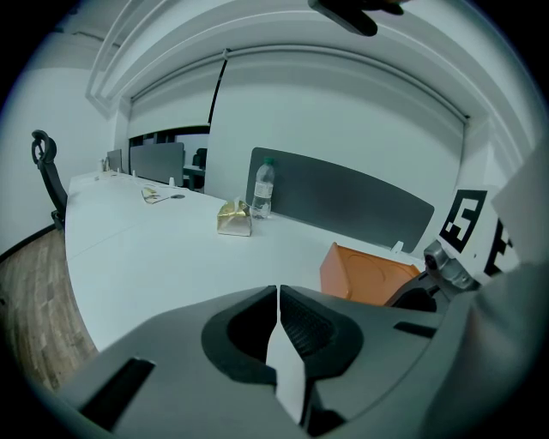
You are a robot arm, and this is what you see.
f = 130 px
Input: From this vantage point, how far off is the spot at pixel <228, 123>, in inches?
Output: 27.0 in.
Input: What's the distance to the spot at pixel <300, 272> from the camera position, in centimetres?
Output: 27.7 cm.
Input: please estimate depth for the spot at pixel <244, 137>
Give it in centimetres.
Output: 69.7 cm.
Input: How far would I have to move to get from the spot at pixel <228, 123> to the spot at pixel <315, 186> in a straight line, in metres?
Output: 0.716 m.
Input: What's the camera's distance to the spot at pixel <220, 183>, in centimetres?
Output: 84.8 cm.
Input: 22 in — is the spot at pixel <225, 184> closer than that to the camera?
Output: Nope.
